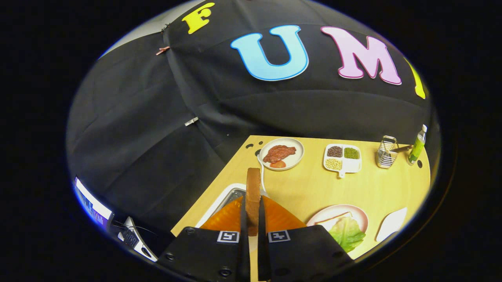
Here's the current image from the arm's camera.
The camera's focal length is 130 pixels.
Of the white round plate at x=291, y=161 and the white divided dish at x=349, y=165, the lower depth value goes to the white divided dish.
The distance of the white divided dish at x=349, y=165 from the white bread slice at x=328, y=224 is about 27 centimeters.
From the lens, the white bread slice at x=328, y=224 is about 26 centimeters away.
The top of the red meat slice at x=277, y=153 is 3 centimeters above the table.
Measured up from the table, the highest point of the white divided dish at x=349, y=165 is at 2 centimeters.
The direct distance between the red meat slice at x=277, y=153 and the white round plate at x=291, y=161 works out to 8 centimeters.
